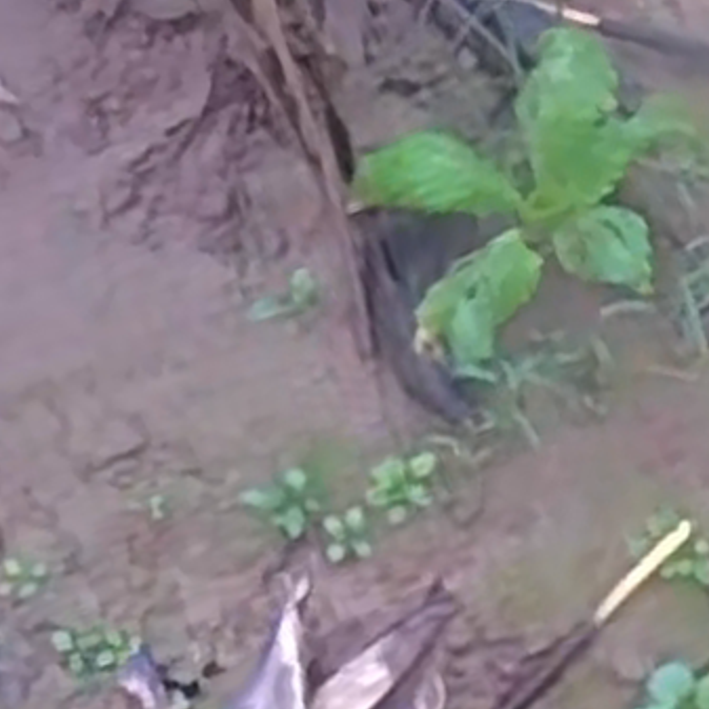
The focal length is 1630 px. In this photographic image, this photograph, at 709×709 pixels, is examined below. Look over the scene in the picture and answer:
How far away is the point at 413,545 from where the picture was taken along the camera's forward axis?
124.3 cm

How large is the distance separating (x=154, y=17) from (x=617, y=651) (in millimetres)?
704

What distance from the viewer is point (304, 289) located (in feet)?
4.578

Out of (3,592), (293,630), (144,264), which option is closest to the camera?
(293,630)

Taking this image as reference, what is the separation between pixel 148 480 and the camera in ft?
4.334

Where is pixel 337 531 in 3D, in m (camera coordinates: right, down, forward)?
(-0.012, 0.132, 1.249)

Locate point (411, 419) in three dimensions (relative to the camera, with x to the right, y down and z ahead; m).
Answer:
(0.044, 0.050, 1.269)

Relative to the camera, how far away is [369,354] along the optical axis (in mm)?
1358

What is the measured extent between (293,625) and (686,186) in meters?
0.508

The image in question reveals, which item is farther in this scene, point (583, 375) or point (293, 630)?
point (583, 375)

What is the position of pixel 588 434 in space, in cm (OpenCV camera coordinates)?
(18.2, 6.2, 127.2)

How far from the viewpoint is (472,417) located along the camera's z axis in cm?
127.4

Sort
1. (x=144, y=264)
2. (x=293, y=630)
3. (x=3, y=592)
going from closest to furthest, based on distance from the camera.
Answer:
(x=293, y=630) → (x=3, y=592) → (x=144, y=264)

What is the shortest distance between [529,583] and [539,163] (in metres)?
0.351

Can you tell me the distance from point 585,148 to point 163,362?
1.296ft

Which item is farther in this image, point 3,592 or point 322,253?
point 322,253

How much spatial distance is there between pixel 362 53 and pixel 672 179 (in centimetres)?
31.0

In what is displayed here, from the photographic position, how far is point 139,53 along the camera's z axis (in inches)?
58.08

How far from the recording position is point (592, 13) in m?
1.487

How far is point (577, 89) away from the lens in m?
1.377

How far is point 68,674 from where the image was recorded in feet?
4.047

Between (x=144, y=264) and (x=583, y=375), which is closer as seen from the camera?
(x=583, y=375)

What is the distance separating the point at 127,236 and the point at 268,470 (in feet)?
0.868
